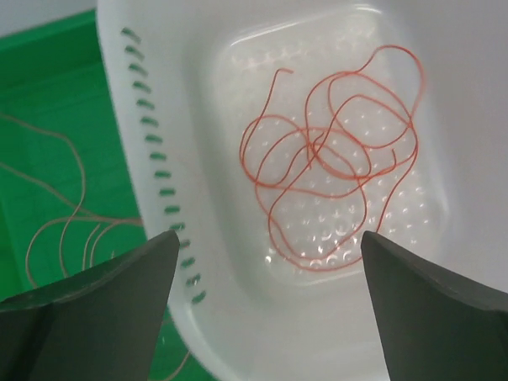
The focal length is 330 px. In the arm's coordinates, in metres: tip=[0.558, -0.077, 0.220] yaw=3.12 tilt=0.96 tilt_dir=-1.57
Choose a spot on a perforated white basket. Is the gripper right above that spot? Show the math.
Perforated white basket: pixel (287, 334)
Spot straight below the gripper: (276, 236)
Gap right in the image ≈ 0.010 m
Gap up in the image ≈ -0.081 m
Image right, in the arm's axes = (cos(yaw), sin(yaw)) = (cos(3.12), sin(3.12)) = (-1.000, 0.022)
Image up, in the arm's axes = (-sin(yaw), cos(yaw)) = (-0.022, -1.000)
Move = gap right × image right + gap up × image up = 0.010 × (-1.000, 0.022) + (-0.081) × (-0.022, -1.000) = (-0.008, 0.081) m
New position = tip + move = (0.558, -0.077) + (-0.008, 0.081) = (0.550, 0.004) m
Distance to move = √((-0.008)² + 0.081²) = 0.081 m
Lined up (within 0.02 m)? 0.081 ≥ 0.02, so no
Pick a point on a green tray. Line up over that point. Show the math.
Green tray: pixel (53, 80)
Spot straight below the gripper: (276, 236)
Gap right in the image ≈ -0.244 m
Gap up in the image ≈ 0.173 m
Image right, in the arm's axes = (cos(yaw), sin(yaw)) = (cos(3.12), sin(3.12)) = (-1.000, 0.022)
Image up, in the arm's axes = (-sin(yaw), cos(yaw)) = (-0.022, -1.000)
Move = gap right × image right + gap up × image up = -0.244 × (-1.000, 0.022) + 0.173 × (-0.022, -1.000) = (0.240, -0.178) m
New position = tip + move = (0.558, -0.077) + (0.240, -0.178) = (0.798, -0.255) m
Distance to move = √(0.240² + (-0.178)²) = 0.299 m
Lined up already (within 0.02 m)? 0.299 ≥ 0.02, so no
